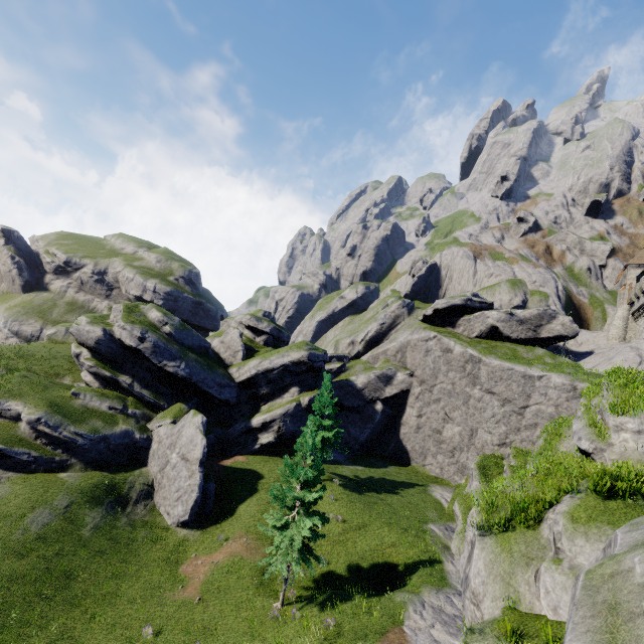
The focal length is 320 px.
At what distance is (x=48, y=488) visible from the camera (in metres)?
24.8

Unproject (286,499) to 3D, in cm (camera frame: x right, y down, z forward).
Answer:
(-215, 1069, 1938)

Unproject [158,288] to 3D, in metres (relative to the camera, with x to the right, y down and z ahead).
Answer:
(-28.18, -5.81, 55.50)

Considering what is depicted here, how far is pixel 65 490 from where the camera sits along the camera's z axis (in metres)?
25.1

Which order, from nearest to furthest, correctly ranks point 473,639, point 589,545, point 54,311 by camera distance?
point 473,639 < point 589,545 < point 54,311

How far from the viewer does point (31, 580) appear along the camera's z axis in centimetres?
1925

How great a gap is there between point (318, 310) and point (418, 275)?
24354mm

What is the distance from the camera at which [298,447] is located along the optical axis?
65.0 feet

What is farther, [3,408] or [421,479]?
[421,479]

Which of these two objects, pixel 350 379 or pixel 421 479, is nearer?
pixel 421 479

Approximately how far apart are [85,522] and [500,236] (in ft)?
291

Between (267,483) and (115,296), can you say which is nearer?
(267,483)

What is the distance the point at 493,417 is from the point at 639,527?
3160cm

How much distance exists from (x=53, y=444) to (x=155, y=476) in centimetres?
877

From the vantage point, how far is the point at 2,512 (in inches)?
870

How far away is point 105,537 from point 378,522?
2083 centimetres

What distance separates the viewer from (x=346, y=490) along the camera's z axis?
30.7m

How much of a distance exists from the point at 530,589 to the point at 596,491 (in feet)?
16.1

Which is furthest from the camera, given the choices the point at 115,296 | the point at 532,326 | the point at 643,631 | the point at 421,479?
the point at 115,296

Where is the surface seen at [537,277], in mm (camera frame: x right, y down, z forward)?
(40344, -8370, 60188)

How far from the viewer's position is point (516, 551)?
13398mm

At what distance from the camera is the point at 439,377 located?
41.2 m

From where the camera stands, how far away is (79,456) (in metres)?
28.2
